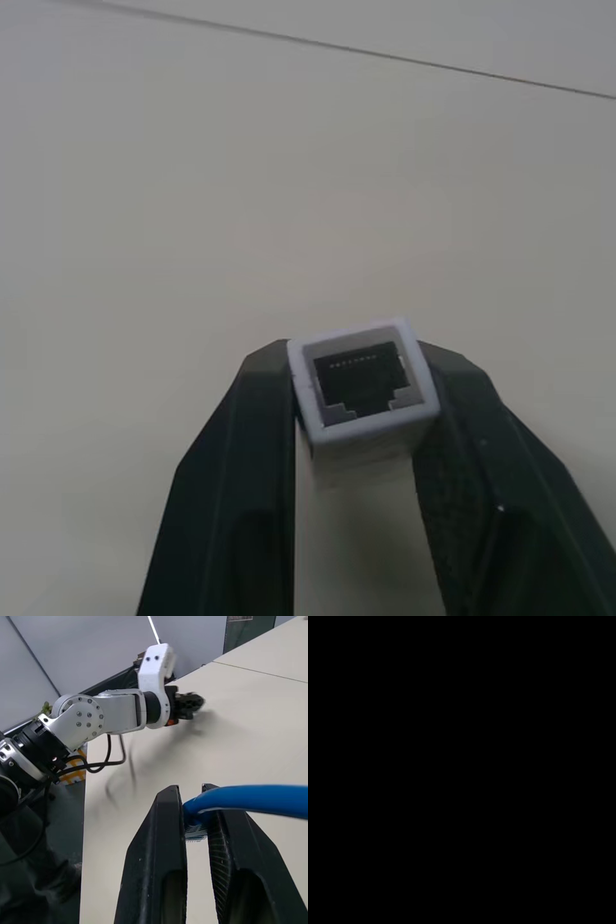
Prompt: Checking: how far is the spot at (20, 787) from my camera right now?
Response: 28.9 centimeters

Prompt: Estimate the distance from the camera to the spot at (171, 796).
Response: 8.1 centimeters

Prompt: please estimate depth for the spot at (145, 705)
Response: 35.8 centimeters

Prompt: Compare the depth of the spot at (139, 858) and the spot at (117, 778). Which is farther?
Response: the spot at (117, 778)

Prompt: Not the pixel distance, the real one: how far is the spot at (28, 737) from the spot at (139, 858)?
Response: 26.8 centimeters

Prompt: what is distance between the spot at (145, 705) and the spot at (22, 754)
Response: 17.1 centimeters

